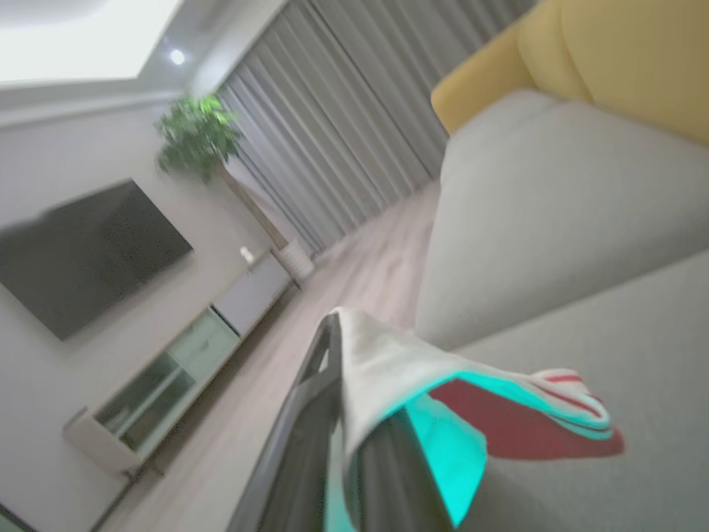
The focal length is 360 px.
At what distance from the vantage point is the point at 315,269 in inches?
143.83

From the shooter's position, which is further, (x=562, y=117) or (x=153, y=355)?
(x=153, y=355)

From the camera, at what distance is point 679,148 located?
60.5 centimetres

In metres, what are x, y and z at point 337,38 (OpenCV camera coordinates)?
(-0.151, -2.023, 3.368)

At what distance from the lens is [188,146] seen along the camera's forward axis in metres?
3.195

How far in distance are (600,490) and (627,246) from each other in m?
0.386

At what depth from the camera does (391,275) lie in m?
2.085

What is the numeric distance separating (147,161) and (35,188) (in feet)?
3.028

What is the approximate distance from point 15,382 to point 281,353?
1382 mm

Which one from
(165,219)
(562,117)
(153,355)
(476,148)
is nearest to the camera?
(562,117)

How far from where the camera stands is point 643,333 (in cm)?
32.4

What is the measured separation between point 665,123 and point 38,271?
9.043 feet

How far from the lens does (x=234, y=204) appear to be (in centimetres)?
359.0

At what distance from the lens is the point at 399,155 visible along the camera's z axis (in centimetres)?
365.3

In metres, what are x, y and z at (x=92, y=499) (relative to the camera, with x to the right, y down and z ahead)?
(-1.377, 1.226, 1.721)

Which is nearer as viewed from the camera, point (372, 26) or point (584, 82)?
point (584, 82)

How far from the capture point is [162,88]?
3504 mm

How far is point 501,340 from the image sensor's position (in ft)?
1.471

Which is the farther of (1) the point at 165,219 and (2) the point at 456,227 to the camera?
(1) the point at 165,219

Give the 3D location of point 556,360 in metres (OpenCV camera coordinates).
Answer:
(0.201, 0.095, 0.360)

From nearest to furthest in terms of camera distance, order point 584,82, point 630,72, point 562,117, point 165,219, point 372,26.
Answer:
point 630,72 < point 562,117 < point 584,82 < point 165,219 < point 372,26

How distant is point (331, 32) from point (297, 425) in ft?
12.819

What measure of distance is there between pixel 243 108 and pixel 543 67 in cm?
297.3
